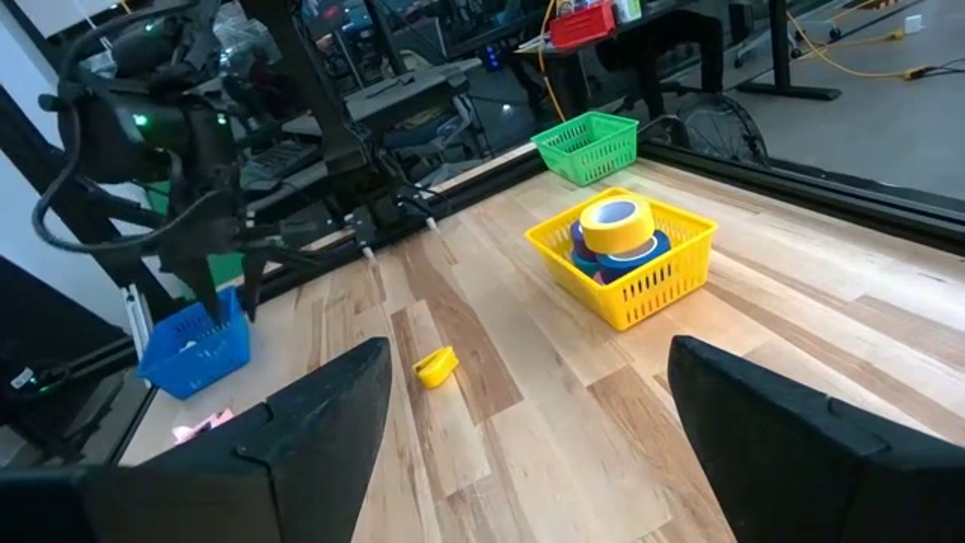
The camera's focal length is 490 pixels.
From the tips of the fingers, how far is it to the yellow tape near [614, 217]? about 0.342 m
I want to know the distance between the gripper fingertips and the yellow basket near [624, 300]. about 0.289 m
